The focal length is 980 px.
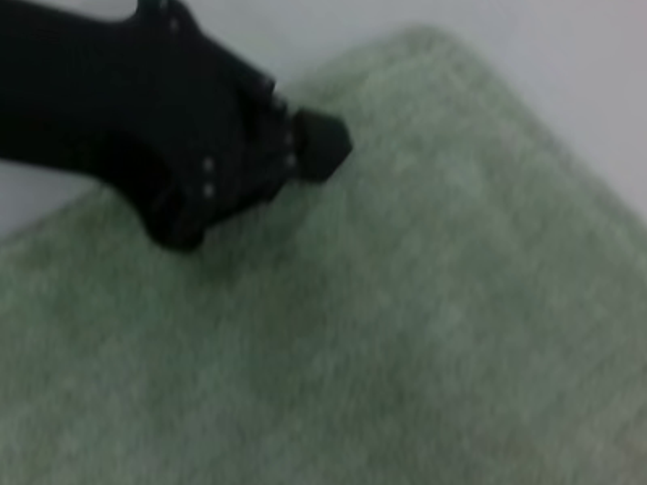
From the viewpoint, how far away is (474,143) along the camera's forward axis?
34.5cm

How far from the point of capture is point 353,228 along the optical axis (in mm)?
322

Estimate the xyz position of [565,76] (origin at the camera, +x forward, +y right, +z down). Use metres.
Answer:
(0.365, 0.089, -0.061)

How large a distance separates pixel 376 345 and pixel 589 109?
12.6cm

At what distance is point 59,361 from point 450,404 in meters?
0.117

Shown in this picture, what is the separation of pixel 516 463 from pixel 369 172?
0.106 metres

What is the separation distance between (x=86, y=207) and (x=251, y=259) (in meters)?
0.057

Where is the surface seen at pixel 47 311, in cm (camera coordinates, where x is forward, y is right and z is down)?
(29.8, -8.4, 2.1)

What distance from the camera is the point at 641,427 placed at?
0.298 meters

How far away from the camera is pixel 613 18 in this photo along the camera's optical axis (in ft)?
1.251

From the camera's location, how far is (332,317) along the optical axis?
1.002 feet

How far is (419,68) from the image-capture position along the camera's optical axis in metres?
0.360

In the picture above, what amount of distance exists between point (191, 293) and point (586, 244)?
130 millimetres

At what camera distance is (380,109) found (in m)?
0.349

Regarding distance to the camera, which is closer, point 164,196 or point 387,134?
point 164,196

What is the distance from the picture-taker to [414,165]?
13.29 inches

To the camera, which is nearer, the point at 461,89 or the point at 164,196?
the point at 164,196

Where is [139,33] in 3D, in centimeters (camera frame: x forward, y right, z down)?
(26.2, -5.0, -5.7)

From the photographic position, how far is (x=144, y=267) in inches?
12.14

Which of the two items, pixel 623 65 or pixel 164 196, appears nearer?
pixel 164 196

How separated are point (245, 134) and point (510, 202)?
0.336 ft
